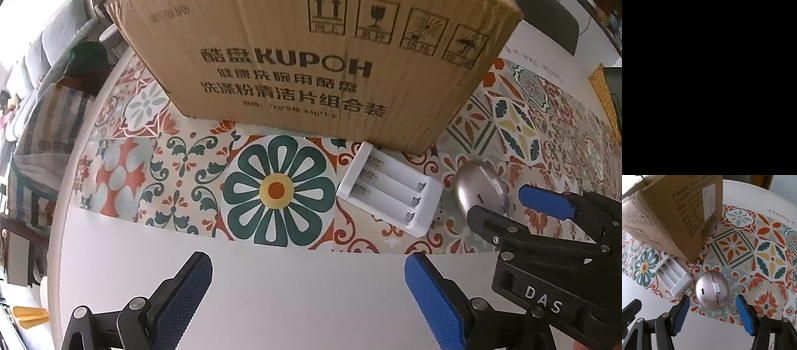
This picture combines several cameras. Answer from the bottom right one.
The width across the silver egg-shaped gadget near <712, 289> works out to 5.0 centimeters.
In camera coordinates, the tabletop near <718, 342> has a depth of 13.1 centimeters.
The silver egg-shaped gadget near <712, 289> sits 12.9 centimeters from the camera.
